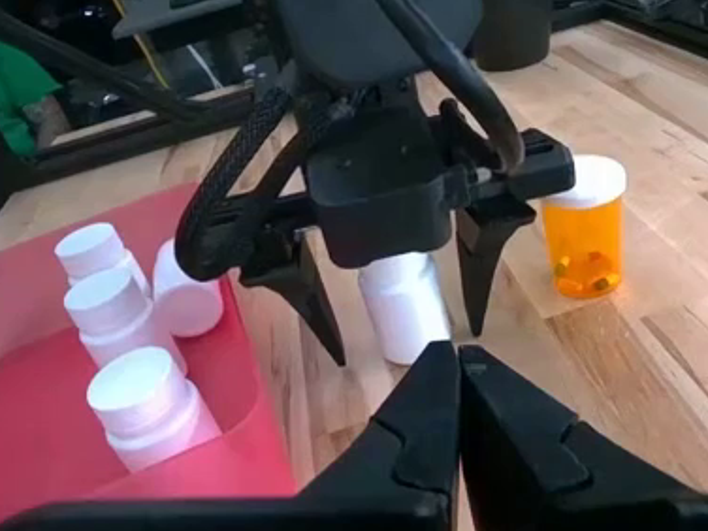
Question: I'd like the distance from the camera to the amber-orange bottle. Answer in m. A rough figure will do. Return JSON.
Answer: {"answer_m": 0.29}

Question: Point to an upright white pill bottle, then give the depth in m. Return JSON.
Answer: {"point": [403, 304], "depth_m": 0.30}

